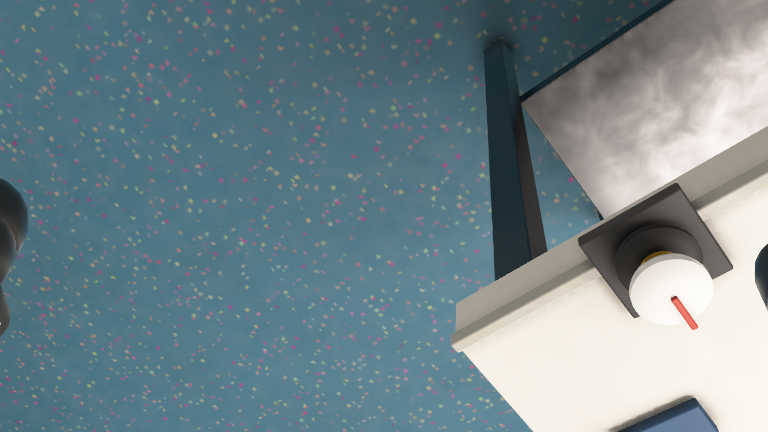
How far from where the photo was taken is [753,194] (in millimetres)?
437

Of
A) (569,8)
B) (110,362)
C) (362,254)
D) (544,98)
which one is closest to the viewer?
(544,98)

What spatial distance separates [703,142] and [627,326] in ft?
2.135

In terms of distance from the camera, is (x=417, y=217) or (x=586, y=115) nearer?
(x=586, y=115)

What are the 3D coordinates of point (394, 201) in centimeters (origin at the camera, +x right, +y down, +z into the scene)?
(2.0, -2.8, 137.7)

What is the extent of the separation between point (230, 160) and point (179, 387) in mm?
608

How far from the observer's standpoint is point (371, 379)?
1.590 m

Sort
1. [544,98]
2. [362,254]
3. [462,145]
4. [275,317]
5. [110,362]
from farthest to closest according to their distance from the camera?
[110,362] > [275,317] > [362,254] > [462,145] > [544,98]

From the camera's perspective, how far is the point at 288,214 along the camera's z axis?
4.645 ft

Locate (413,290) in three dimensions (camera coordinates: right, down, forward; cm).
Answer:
(6.0, 15.2, 146.7)

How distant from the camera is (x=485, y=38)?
121.4 centimetres

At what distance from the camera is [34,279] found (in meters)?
1.562

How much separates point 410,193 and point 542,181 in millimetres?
246

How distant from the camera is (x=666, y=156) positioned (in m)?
1.057

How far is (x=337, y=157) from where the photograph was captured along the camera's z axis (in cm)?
134.7

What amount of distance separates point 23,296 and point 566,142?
1.223 metres

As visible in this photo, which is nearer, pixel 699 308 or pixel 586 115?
pixel 699 308

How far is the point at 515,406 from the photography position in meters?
0.535

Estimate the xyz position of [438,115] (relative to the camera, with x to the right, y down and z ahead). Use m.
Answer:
(0.098, -0.180, 1.286)

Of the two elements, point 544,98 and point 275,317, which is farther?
point 275,317

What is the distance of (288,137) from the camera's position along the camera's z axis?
1.338m

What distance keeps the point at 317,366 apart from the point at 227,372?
212mm

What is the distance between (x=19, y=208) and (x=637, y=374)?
467 mm
